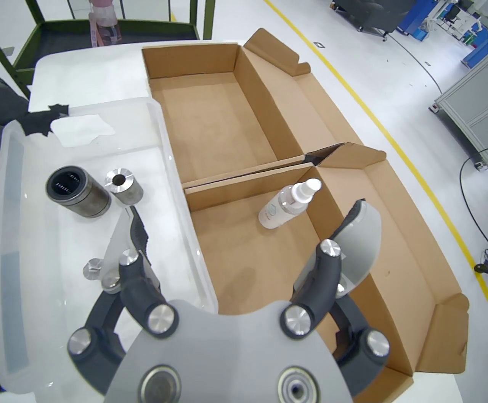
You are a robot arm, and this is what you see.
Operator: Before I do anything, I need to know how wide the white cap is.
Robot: 3.3 cm
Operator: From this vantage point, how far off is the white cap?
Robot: 20.4 cm
